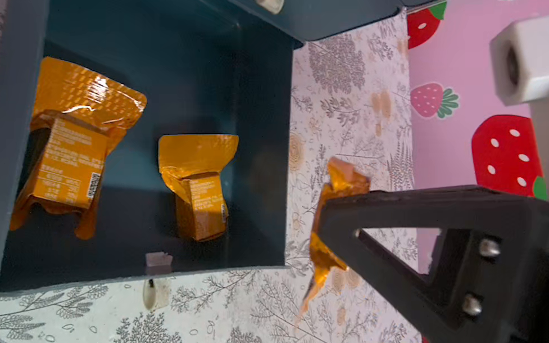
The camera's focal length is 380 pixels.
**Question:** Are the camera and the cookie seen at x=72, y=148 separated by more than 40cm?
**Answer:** Nope

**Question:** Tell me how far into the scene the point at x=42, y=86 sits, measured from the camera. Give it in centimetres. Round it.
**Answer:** 18

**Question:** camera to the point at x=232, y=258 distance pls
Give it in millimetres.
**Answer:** 301

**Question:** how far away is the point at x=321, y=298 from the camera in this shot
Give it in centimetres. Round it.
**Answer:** 42

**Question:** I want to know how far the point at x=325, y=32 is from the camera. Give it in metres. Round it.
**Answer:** 0.26

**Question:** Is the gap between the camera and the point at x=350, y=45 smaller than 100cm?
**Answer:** Yep

